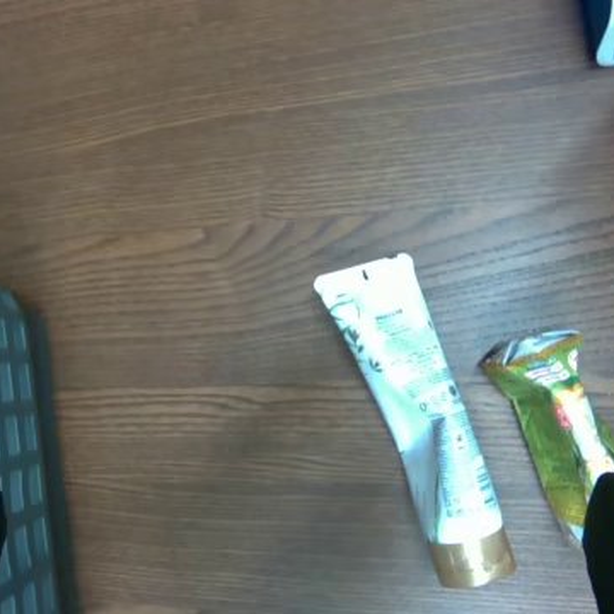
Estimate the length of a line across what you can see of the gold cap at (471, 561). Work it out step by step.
Physical span ≈ 4.5 cm
Opposite edges: (436, 569), (511, 553)
Span in pixels = sqrt((511 - 436)^2 + (569 - 553)^2) = 77 px
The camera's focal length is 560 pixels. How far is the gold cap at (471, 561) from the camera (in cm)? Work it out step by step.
Distance from the camera = focal length * physical span / span in pixels = 560 * 4.5 / 77 = 32.7 cm
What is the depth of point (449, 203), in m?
0.397
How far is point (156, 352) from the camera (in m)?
0.433
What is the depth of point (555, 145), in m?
0.386
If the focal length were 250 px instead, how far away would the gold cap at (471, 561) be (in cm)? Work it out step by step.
Distance from the camera = focal length * physical span / span in pixels = 250 * 4.5 / 77 = 14.6 cm
